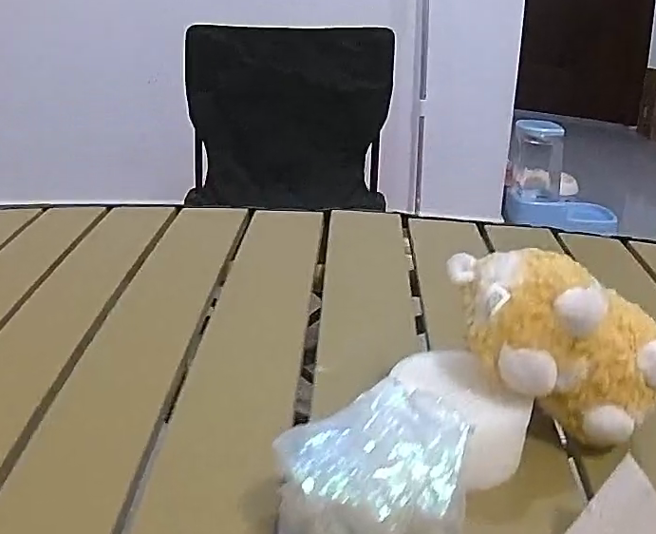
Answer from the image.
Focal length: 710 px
<question>Depth check: which is nearer the camera, point <346, 460> or point <601, 162>?
A) point <346, 460>
B) point <601, 162></question>
<answer>A</answer>
<question>Find the difference in distance from the camera, point <219, 169> versus point <179, 271>.
A) 123 cm
B) 81 cm</question>
<answer>B</answer>
<question>Estimate how far point <219, 169> lies from point <477, 83> in the physical scene.
A) 72 cm
B) 41 cm
C) 126 cm
D) 221 cm</question>
<answer>A</answer>
<question>How do point <428, 476> and point <523, 154> compare, which is closer to the camera?
A) point <523, 154>
B) point <428, 476></question>
<answer>B</answer>
<question>I'd like to know the distance between point <601, 162> and point <179, 271>.
A) 295 cm
B) 545 cm</question>
<answer>A</answer>
<question>How much distance lies between point <523, 154> and point <428, 476>, point to point?
A) 171 cm
B) 404 cm
C) 262 cm
D) 621 cm</question>
<answer>A</answer>
<question>Point <477, 83>: less than 280 cm from camera?
A) Yes
B) No</question>
<answer>A</answer>
